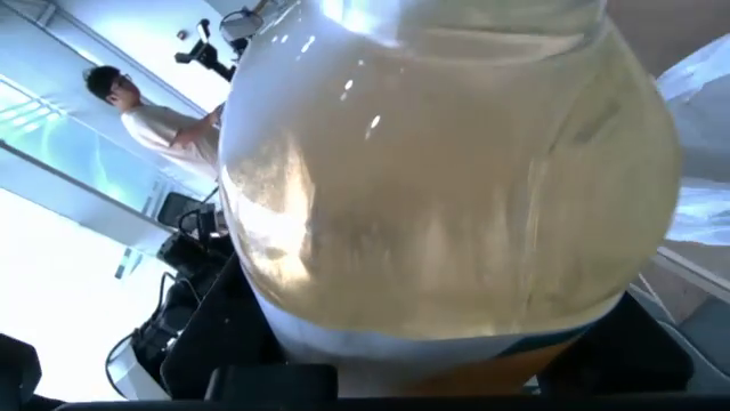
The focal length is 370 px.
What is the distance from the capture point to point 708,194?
0.48 meters

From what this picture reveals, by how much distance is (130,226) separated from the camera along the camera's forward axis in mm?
2986
